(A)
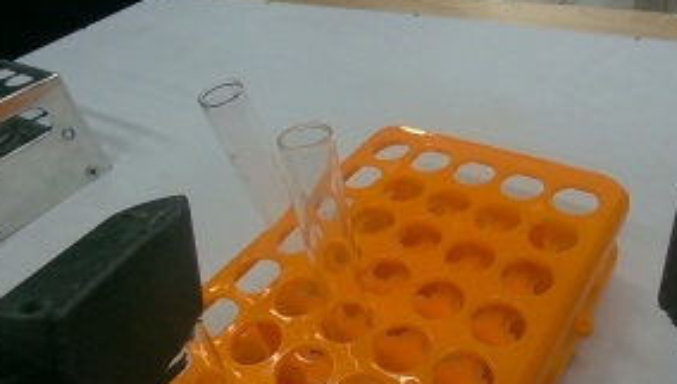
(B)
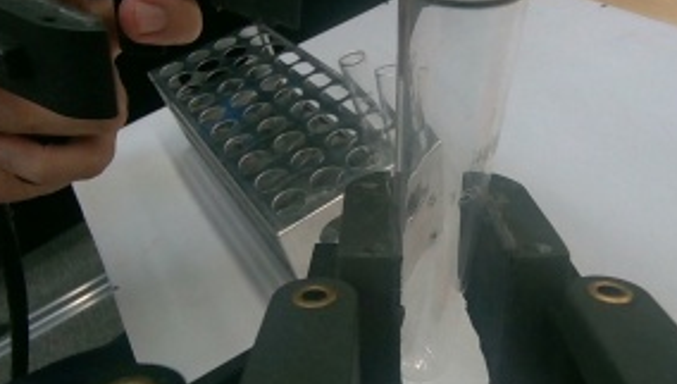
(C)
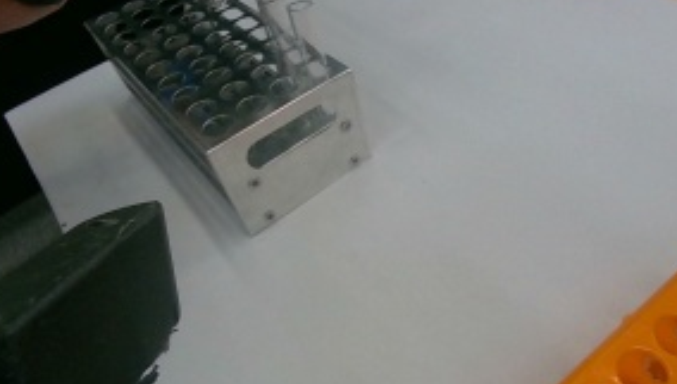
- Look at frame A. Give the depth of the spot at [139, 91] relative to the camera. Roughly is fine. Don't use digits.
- Forty-nine centimetres
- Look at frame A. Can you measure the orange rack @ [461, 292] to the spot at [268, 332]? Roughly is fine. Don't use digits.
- Seven centimetres
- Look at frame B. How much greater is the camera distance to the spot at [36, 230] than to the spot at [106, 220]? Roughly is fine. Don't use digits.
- Ninety-three centimetres
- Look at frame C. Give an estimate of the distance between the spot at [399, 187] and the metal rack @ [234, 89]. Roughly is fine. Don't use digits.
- Twelve centimetres
